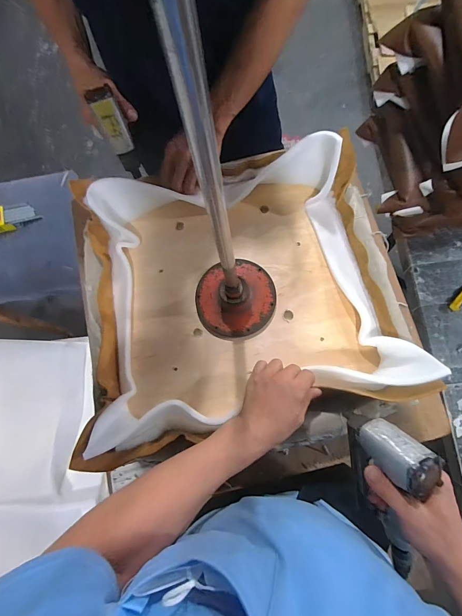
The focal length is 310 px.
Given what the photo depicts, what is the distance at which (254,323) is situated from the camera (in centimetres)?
55.0

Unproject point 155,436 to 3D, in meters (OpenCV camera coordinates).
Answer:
(-0.117, 0.202, 0.477)

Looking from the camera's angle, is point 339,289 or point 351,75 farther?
point 351,75

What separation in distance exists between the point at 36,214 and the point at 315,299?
1.05 metres

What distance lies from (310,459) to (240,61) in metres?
0.67

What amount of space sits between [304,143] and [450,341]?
68.7 centimetres

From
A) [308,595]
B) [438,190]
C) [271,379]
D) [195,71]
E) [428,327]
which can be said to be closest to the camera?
[195,71]

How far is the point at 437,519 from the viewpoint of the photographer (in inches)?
12.35

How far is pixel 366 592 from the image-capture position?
0.23 meters

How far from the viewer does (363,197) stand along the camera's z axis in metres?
0.65

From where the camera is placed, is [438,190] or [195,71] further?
[438,190]

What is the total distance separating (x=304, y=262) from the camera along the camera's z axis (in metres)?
0.59

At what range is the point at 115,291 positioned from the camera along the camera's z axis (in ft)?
1.98

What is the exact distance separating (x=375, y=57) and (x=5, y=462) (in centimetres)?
290.6

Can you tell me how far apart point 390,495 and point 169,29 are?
0.45 meters

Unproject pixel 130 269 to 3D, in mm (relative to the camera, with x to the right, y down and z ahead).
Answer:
(-190, -71, 608)

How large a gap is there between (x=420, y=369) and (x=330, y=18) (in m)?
2.64

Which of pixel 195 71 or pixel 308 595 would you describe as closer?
pixel 195 71

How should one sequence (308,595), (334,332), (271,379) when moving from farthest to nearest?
(334,332), (271,379), (308,595)

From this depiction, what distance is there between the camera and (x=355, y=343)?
54.0 centimetres

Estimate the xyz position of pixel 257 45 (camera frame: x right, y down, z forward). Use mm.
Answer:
(43, -408, 509)

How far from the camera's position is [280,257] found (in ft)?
1.95

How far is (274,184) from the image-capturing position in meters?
0.61
